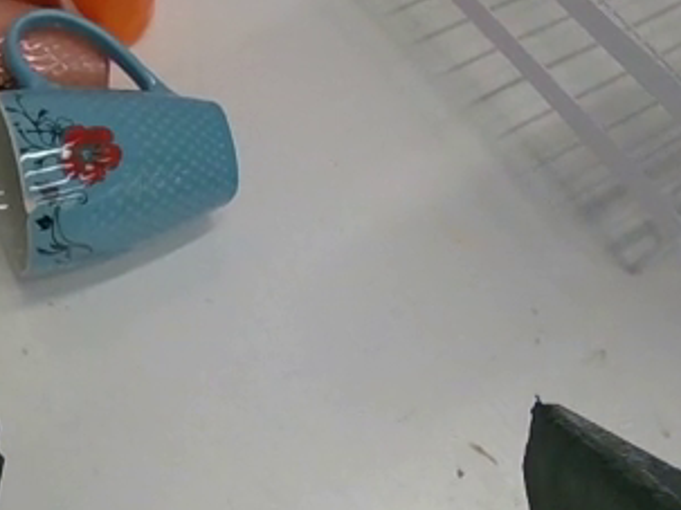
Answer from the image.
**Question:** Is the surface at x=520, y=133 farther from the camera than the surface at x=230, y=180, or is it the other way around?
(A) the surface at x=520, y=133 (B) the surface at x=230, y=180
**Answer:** A

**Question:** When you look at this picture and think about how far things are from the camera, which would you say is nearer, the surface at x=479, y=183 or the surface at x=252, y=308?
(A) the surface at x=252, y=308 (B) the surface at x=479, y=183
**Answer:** A

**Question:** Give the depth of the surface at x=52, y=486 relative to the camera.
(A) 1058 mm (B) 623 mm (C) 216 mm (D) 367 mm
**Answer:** D

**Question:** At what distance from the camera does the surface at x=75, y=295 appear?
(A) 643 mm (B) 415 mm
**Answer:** B

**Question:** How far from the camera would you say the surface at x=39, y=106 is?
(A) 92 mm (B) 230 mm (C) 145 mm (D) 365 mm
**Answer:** D

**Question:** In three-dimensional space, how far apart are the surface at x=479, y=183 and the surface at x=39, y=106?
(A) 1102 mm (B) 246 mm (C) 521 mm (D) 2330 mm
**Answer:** B

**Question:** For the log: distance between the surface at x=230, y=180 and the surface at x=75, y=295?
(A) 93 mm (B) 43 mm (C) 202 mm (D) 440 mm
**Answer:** A

